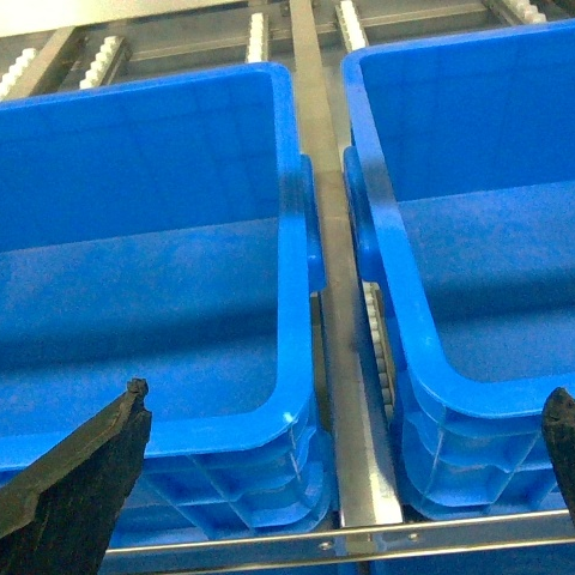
The axial distance from the jaws to the large deep bright-blue plastic crate at [512, 156] is 0.40m.
The lateral shift required before the jaws line up with the large deep bright-blue plastic crate at [512, 156] is 0.19m right.
